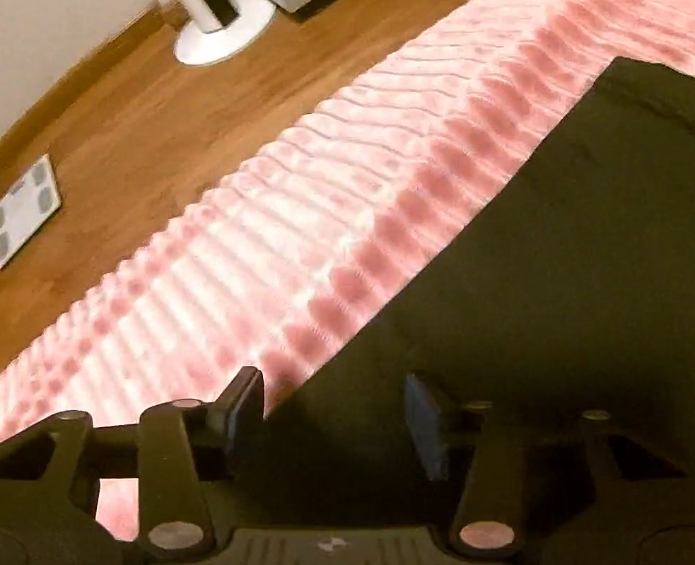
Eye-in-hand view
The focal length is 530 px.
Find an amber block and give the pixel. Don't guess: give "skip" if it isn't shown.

skip

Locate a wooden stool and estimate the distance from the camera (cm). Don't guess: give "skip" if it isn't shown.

skip

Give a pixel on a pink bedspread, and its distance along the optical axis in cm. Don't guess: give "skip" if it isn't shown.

x=396, y=148, 22.3 cm

